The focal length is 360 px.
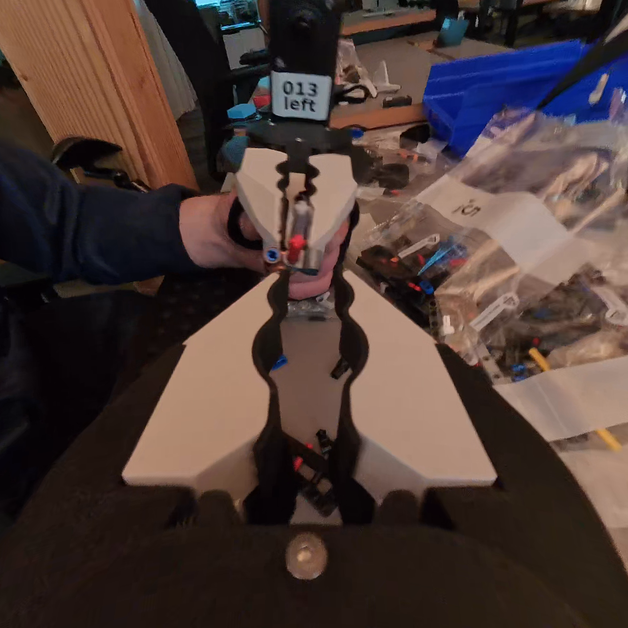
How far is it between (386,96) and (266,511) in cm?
85.7

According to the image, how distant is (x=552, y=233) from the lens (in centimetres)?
26.0

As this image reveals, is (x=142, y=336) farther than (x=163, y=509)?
Yes

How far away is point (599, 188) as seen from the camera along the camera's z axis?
9.96 inches

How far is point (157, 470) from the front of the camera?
0.064 meters

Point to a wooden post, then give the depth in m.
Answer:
(46, 19), 0.521 m

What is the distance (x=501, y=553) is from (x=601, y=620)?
12 mm

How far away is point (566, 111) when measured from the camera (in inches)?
18.48

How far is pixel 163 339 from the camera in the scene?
309 mm

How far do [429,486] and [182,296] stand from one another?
1.075 ft

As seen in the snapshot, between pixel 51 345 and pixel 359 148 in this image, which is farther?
pixel 51 345

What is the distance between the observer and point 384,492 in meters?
0.072

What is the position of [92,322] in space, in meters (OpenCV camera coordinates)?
(-0.305, 0.011, 0.489)

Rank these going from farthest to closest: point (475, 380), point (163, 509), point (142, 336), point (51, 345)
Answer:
point (51, 345) → point (142, 336) → point (475, 380) → point (163, 509)

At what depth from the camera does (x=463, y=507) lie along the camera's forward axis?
60mm

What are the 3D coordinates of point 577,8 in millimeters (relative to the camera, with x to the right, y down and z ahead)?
(1589, -1846, 2144)

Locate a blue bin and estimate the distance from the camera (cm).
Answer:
[531, 88], 47.5 cm

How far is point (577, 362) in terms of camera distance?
0.237m

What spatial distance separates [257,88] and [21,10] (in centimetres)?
68.2

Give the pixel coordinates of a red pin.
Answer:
[296, 243]
